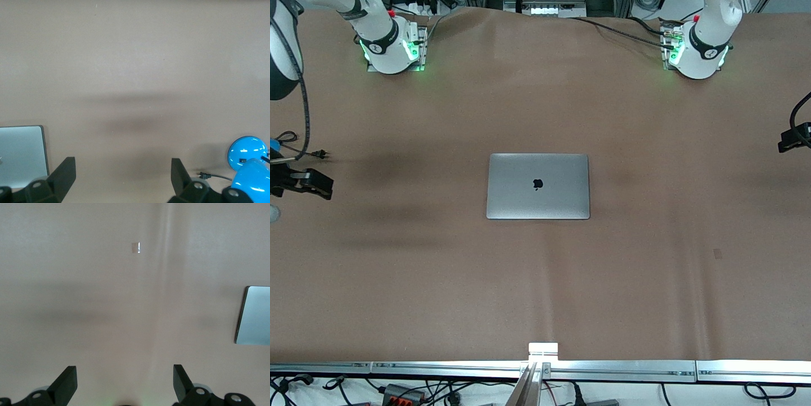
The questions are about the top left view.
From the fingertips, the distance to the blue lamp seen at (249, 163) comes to 342 mm.
